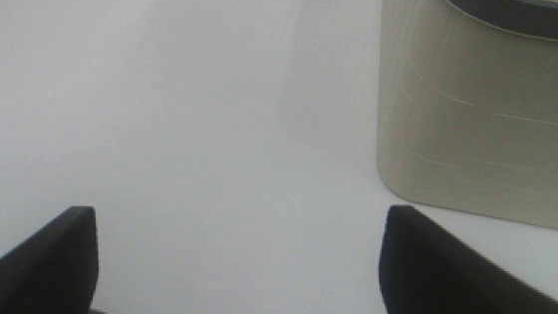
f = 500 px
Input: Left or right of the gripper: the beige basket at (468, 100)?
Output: right
